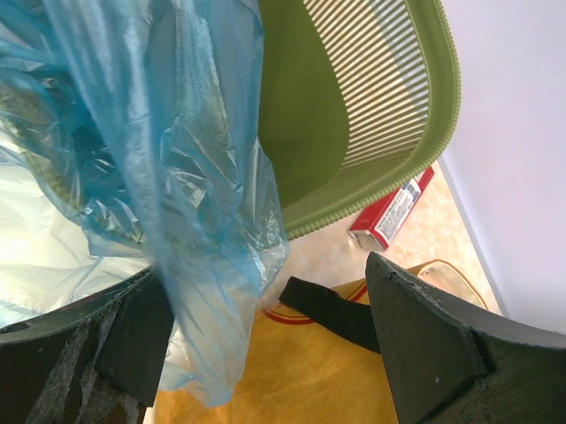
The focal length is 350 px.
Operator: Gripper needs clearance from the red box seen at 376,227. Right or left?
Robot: left
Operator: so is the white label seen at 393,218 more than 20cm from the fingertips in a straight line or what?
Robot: yes
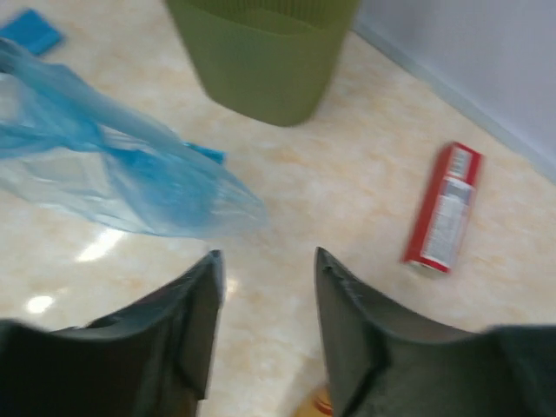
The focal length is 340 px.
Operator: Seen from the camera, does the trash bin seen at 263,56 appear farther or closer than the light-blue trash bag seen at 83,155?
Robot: farther
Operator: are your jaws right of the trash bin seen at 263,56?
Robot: yes
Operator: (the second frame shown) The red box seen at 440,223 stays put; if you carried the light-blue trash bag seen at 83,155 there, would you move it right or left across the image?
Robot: right
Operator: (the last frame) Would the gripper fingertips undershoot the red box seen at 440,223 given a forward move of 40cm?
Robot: no
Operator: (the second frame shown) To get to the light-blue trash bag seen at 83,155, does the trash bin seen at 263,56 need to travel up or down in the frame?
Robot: down
